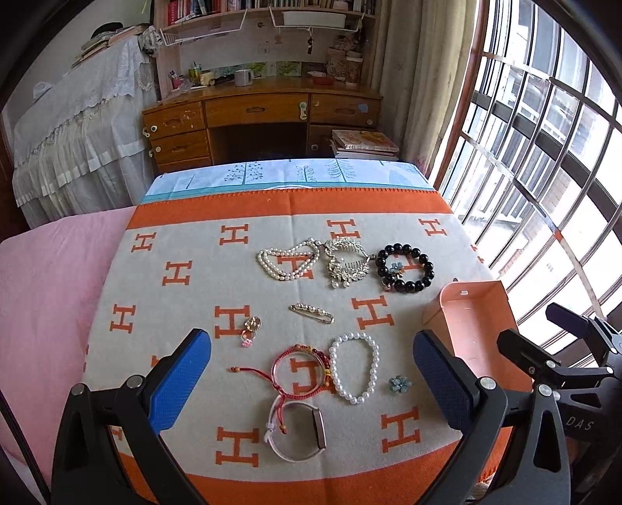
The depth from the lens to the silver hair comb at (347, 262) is 33.6 cm.
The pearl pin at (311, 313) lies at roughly 28.6 cm from the camera.
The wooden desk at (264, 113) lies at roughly 93.5 cm from the camera.
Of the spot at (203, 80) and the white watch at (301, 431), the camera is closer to the white watch at (301, 431).
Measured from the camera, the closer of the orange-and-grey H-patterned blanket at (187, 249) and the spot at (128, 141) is the orange-and-grey H-patterned blanket at (187, 249).
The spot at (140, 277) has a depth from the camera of 30.2 cm.
